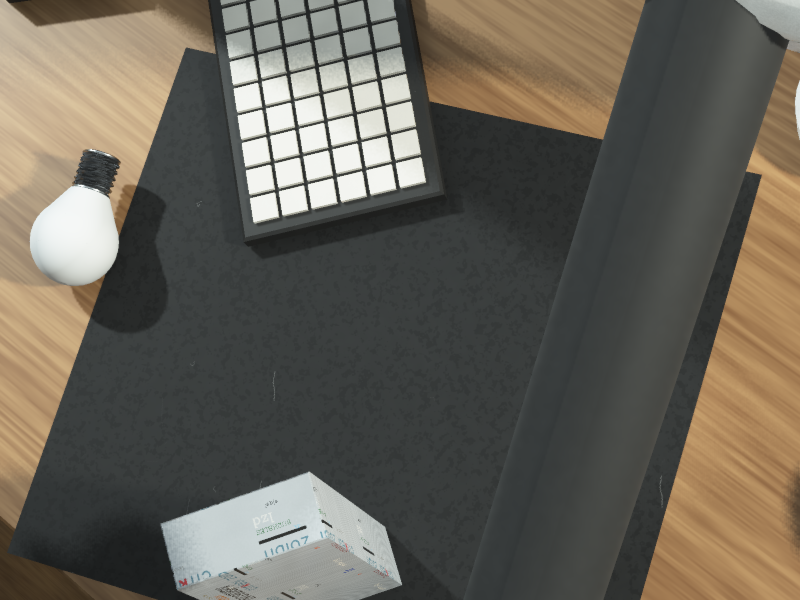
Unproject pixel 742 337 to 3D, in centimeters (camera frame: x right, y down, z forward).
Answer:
(20.1, 2.2, 118.2)

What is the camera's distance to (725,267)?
47.07 inches

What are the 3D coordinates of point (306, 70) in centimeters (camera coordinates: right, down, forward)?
(-5.9, -14.6, 127.9)

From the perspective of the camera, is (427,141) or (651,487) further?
(427,141)

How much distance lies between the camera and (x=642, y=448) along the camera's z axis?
0.775m

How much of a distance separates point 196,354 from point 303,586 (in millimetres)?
203

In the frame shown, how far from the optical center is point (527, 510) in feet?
2.567

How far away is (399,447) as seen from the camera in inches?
47.66

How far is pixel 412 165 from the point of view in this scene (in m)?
1.241

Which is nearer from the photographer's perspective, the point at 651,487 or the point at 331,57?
the point at 651,487

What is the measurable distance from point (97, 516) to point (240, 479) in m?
0.094

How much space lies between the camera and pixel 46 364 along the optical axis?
50.34 inches

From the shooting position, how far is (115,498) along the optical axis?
1243 millimetres

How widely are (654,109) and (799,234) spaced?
0.491m

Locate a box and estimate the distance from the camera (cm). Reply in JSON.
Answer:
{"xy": [281, 547], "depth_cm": 103.1}

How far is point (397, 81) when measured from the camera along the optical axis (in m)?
1.259

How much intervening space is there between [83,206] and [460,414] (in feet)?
0.882
